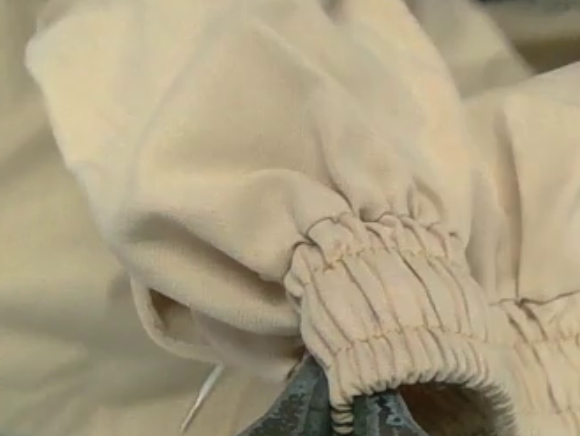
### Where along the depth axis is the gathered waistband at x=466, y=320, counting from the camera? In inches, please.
5.1

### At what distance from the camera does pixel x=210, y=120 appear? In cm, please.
15.2

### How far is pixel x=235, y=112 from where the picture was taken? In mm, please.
152

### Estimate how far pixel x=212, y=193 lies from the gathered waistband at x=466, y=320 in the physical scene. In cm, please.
5.3

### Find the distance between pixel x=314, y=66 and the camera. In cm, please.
15.2

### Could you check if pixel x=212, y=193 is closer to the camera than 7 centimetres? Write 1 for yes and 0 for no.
0

